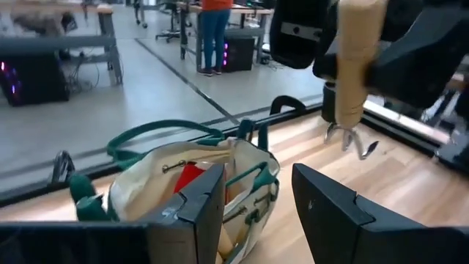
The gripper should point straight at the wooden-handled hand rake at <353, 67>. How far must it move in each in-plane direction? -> right by 4.5 cm; up by 4.7 cm
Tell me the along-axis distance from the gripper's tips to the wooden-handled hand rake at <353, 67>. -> 1.8 cm
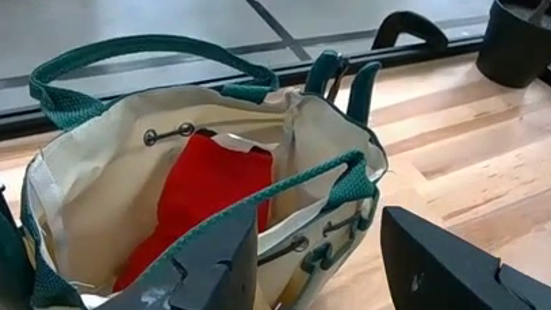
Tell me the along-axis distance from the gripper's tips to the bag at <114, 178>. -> 13.5 cm
